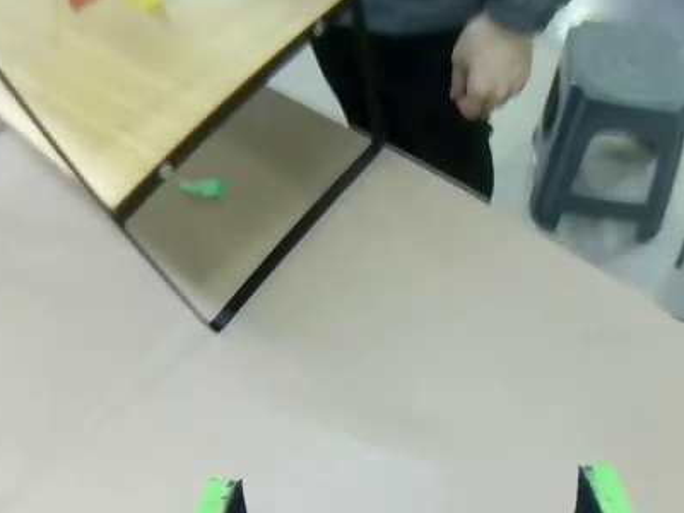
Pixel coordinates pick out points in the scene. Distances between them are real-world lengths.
The straight-line distance between the spot at (x=127, y=491) and the spot at (x=105, y=62) is 0.298 meters.
From where the picture was taken, the spot at (x=313, y=5) is about 0.366 meters away.
Seen from the camera, the spot at (x=127, y=491) lies at a depth of 0.404 meters.
From the camera's viewpoint, the closer of the spot at (x=674, y=489) and the spot at (x=281, y=409) is the spot at (x=674, y=489).
Measured from the camera, the spot at (x=643, y=293) is 1.213 meters away.
The photo places the spot at (x=202, y=460) at a depth of 0.406 meters.
Looking through the camera, the spot at (x=105, y=62) is about 0.379 meters away.
